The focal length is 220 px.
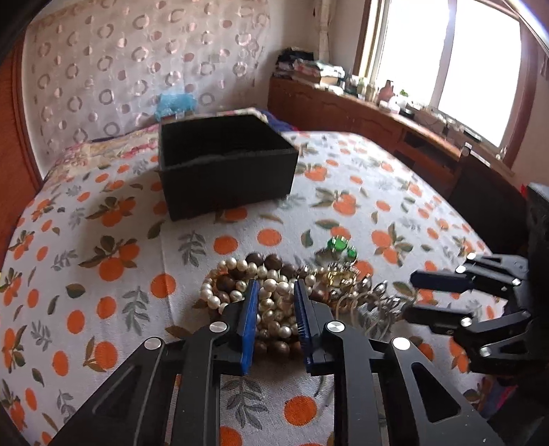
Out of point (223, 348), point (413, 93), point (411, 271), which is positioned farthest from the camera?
point (413, 93)

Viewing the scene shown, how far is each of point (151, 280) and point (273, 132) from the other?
19.5 centimetres

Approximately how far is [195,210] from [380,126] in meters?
1.382

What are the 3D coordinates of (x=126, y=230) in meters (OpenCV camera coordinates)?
(-0.142, 0.006, 0.173)

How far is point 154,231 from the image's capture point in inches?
7.00

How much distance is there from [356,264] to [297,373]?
0.108 metres

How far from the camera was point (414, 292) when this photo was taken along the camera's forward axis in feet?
0.538

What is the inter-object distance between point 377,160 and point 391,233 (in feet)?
0.664

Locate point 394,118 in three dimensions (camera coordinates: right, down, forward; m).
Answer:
(0.733, -0.657, 1.076)

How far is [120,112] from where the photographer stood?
1356mm

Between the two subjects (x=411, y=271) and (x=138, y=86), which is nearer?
(x=411, y=271)

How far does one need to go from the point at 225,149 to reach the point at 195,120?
59mm

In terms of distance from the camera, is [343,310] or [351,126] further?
[351,126]

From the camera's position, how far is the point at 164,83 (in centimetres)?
145.7

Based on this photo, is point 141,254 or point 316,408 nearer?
point 316,408

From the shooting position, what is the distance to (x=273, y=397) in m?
0.099

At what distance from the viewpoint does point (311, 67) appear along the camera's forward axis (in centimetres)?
143.1

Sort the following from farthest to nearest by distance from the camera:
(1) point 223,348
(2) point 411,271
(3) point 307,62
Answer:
(3) point 307,62
(2) point 411,271
(1) point 223,348

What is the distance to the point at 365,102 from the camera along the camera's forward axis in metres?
1.280

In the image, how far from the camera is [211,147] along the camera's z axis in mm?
269

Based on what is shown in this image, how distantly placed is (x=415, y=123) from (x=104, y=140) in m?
2.034

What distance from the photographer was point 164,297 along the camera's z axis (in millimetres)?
136

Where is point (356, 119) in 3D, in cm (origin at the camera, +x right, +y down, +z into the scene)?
(56.5, -72.9, 131.6)
